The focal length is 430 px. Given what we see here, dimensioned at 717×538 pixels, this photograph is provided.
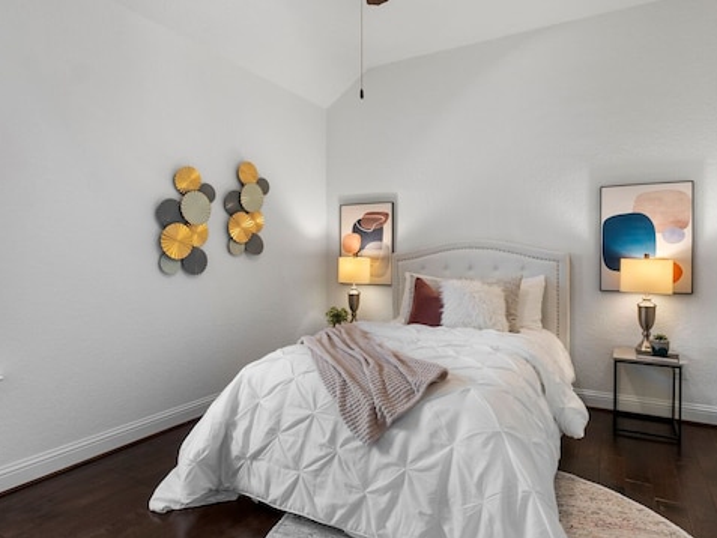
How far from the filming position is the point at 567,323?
10.6 ft

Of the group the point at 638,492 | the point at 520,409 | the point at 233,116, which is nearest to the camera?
the point at 520,409

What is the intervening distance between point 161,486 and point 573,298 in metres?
3.05

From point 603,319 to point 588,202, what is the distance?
942mm

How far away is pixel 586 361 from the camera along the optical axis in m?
3.25

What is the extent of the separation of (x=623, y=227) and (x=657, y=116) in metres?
0.86

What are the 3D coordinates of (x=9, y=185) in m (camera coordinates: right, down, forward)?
(-1.77, -0.43, 2.40)

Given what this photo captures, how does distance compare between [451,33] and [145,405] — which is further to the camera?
[451,33]

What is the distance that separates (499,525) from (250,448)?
1177 millimetres

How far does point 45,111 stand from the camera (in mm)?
2536

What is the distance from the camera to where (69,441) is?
2653 millimetres

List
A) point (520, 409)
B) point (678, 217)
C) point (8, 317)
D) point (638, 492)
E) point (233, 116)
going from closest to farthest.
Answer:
point (520, 409) → point (638, 492) → point (8, 317) → point (678, 217) → point (233, 116)

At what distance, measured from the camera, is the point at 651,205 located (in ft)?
9.74

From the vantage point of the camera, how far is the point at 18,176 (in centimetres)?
244

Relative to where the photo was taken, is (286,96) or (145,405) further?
(286,96)

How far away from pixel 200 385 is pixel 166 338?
0.49 metres

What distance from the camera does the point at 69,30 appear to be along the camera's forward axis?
8.64ft

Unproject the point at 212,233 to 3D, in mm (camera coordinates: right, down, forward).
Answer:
(-1105, -272, 3443)

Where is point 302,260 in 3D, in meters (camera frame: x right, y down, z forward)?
(-0.53, -0.08, 4.33)

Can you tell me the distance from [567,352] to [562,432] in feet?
3.39

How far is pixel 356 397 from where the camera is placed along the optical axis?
1793 millimetres

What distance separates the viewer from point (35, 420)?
8.22 feet

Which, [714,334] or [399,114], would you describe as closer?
[714,334]
